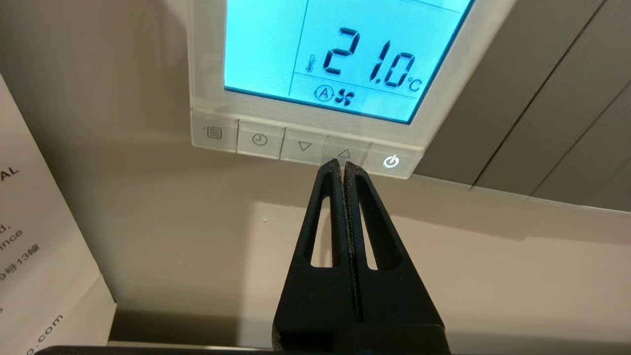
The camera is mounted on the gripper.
The z-distance from the camera to point 374,141 is 11.7 cm.
In camera coordinates, the up-arrow button at pixel 344,154 has a depth of 12.0 cm.
Seen from the camera, of point 578,331 and point 321,34 the further one is point 578,331.
